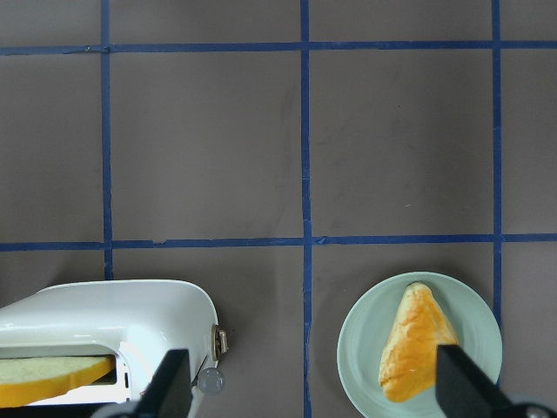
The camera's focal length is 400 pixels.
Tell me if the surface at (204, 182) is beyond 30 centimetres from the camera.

yes

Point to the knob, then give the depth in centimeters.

(209, 380), 35.7 centimetres

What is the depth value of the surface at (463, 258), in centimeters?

50.1 centimetres

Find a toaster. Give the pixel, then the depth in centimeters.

(114, 313), 36.0 centimetres

